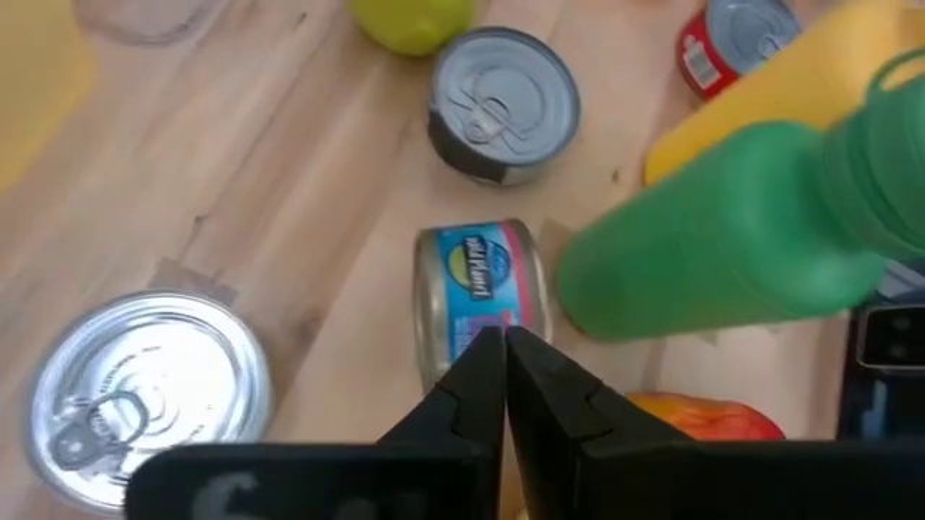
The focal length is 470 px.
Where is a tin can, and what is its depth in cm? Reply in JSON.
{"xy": [506, 103], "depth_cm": 26.2}
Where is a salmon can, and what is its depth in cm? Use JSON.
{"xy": [737, 33], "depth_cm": 32.0}
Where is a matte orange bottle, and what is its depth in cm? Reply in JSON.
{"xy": [807, 87], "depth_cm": 19.8}
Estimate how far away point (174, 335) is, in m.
0.191
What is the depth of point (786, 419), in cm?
29.4
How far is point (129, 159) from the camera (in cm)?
23.3
